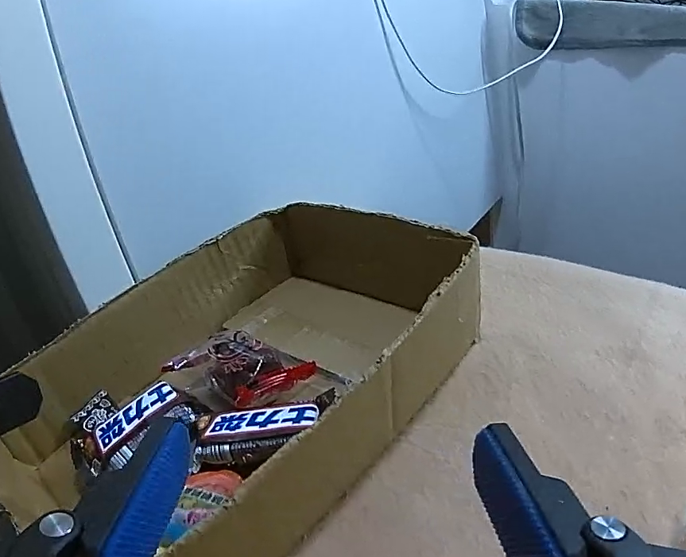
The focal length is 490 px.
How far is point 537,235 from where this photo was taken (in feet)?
2.552

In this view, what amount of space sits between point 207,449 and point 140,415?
4.5 centimetres

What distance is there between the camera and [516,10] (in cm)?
60.4

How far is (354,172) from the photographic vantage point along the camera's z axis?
0.462 m

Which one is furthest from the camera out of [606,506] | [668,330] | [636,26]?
[636,26]

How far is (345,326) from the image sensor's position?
0.313 metres

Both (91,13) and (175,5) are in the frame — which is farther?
(175,5)

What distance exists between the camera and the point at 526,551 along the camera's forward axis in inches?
2.97

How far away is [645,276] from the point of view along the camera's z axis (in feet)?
2.201

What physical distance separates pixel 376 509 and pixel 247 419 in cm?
7.6

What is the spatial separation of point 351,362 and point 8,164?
23.6cm

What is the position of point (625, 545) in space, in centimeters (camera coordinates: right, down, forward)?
(4.8, 4.4, 6.3)

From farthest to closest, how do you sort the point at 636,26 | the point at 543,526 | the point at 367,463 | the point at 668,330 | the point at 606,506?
the point at 636,26 > the point at 668,330 > the point at 367,463 > the point at 606,506 > the point at 543,526

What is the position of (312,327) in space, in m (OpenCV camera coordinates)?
(-0.020, 0.032, 0.318)

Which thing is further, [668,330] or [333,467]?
[668,330]

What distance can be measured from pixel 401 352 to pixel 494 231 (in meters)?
0.668

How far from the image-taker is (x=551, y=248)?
2.525ft

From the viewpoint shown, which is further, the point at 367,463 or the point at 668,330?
the point at 668,330

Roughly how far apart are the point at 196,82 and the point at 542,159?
57.5cm

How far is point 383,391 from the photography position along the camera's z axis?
0.200 m

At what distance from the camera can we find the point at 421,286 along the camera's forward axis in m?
0.303

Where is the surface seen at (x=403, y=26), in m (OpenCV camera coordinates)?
(0.067, -0.273, 0.479)

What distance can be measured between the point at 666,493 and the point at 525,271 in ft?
0.654
